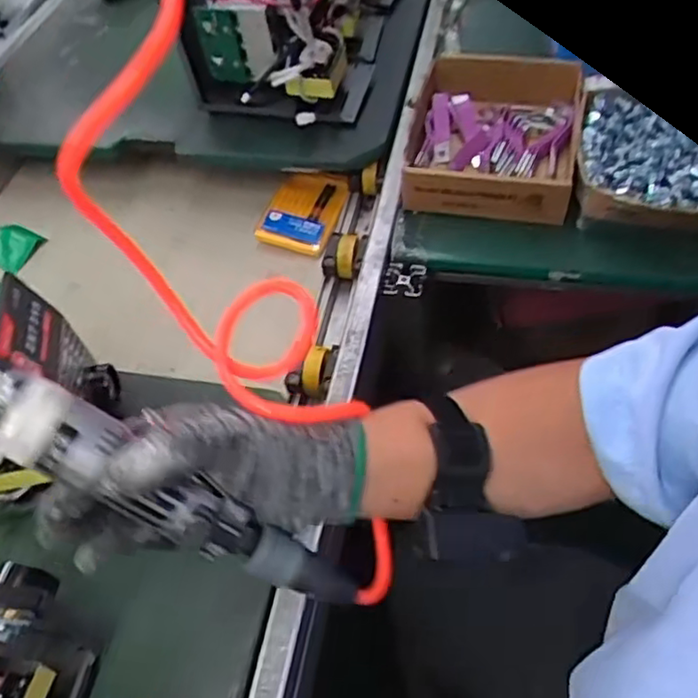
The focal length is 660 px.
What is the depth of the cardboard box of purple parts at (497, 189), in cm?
75.8
